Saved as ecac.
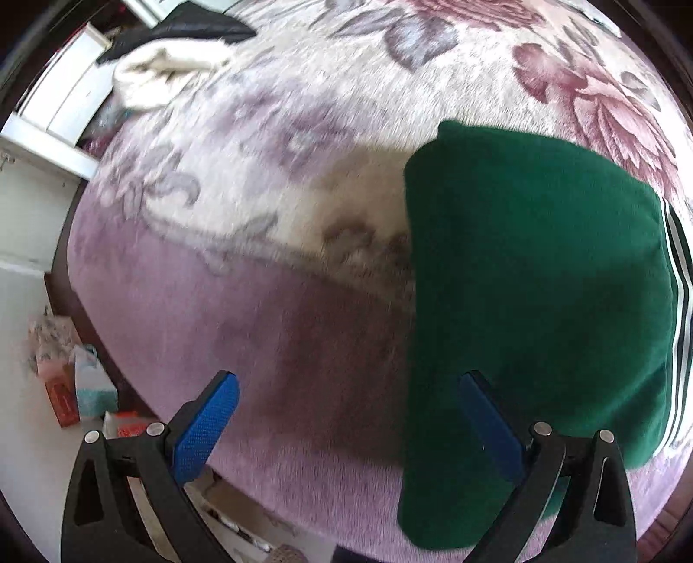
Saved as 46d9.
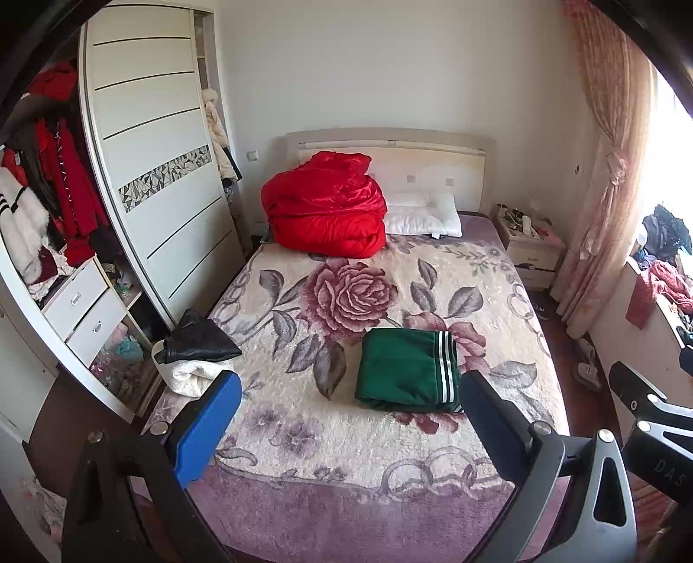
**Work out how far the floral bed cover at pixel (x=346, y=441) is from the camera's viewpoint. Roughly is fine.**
27 inches

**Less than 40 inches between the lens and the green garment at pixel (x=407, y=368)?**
yes

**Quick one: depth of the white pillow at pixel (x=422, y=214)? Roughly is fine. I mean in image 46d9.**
58 inches

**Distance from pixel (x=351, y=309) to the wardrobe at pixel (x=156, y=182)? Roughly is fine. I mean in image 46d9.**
51 inches

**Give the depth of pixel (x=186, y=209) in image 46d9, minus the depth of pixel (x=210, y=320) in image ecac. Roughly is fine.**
45 inches

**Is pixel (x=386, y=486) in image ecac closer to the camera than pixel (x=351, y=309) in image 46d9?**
yes

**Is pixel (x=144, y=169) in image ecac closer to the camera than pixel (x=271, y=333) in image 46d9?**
yes

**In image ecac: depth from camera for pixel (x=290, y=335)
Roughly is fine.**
10 inches

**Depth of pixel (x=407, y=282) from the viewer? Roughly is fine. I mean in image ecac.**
9 inches

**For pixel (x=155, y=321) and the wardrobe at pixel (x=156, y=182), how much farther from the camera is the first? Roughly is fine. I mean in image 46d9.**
10 inches

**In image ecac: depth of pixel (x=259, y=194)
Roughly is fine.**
11 inches

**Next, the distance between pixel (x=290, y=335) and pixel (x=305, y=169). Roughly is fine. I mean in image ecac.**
7 inches

